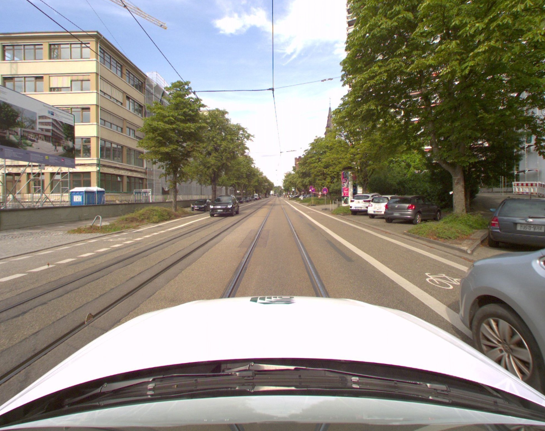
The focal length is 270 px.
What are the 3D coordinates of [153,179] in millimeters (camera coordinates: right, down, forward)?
(-19354, -5819, 43383)

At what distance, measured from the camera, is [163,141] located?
64.3ft

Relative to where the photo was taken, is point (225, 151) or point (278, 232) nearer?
point (278, 232)

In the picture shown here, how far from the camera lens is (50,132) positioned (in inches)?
602

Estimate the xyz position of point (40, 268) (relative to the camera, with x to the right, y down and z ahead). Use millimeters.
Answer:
(-5247, 1159, 6110)

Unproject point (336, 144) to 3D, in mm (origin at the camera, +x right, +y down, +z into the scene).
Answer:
(5501, -6001, 22755)

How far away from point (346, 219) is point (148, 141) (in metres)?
16.7

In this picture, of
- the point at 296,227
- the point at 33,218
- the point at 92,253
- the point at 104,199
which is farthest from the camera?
the point at 104,199

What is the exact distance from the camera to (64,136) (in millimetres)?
16353

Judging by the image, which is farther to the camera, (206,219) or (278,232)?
(206,219)

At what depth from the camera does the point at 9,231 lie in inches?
483

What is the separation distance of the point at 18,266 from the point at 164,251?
320cm

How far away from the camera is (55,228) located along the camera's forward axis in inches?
534

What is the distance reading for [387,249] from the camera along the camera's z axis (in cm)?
777

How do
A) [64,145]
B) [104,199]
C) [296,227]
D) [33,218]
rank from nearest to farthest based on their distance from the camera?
[296,227] → [33,218] → [64,145] → [104,199]

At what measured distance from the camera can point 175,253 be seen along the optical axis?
7.24m

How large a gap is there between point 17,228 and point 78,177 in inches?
1137

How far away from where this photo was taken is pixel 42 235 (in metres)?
11.5

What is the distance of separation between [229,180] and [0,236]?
4301cm

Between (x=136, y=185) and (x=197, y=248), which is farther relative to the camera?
(x=136, y=185)

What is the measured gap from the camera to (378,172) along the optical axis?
87.6 feet

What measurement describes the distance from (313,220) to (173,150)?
1209 cm

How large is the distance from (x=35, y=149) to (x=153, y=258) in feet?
44.0
